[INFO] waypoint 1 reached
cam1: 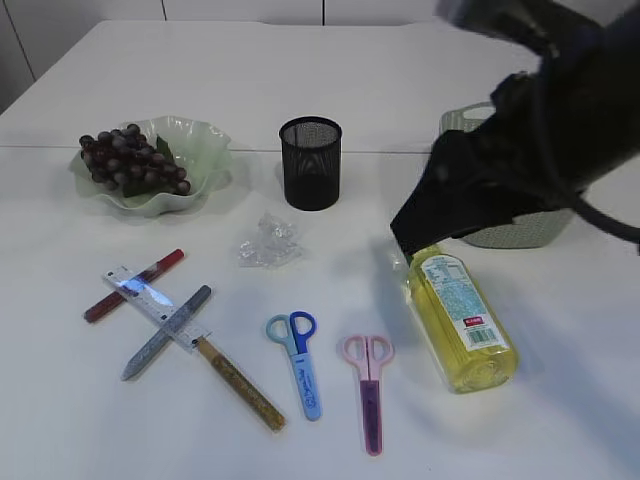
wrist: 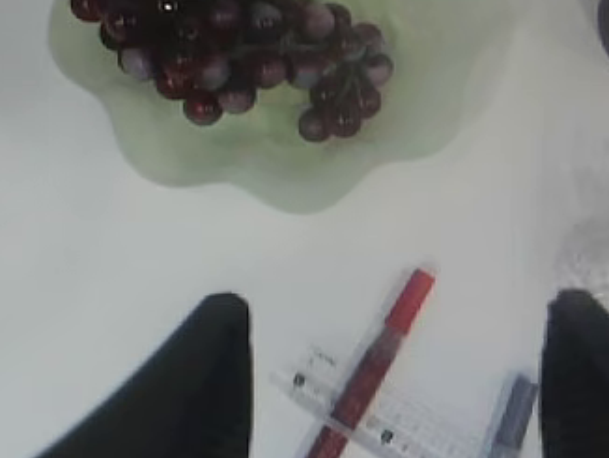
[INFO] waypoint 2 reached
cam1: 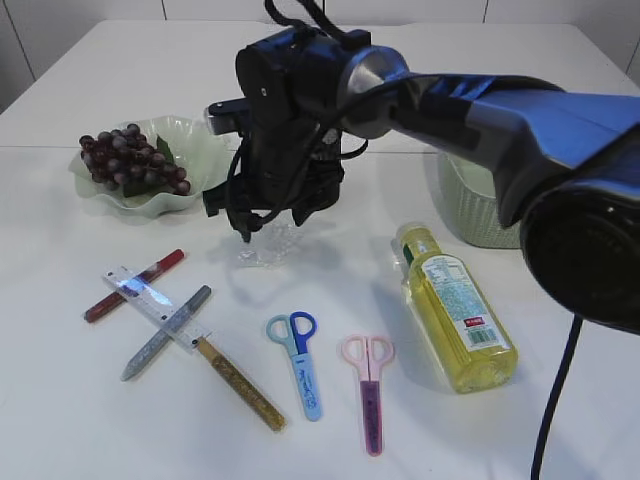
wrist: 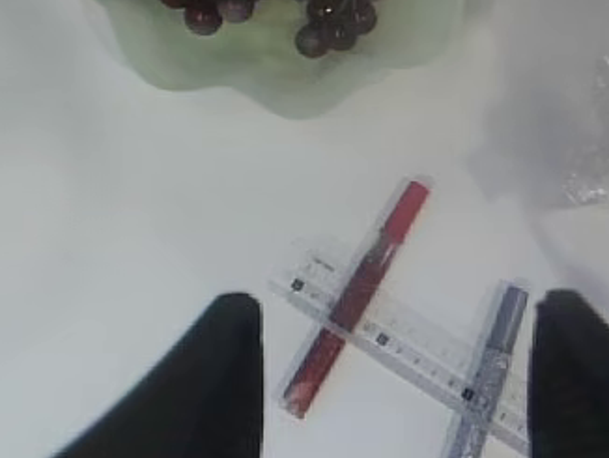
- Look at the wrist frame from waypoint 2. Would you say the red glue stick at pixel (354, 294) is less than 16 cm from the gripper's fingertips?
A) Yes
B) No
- B
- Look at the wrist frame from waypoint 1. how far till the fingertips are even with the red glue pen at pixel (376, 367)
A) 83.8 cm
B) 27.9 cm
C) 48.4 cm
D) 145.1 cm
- B
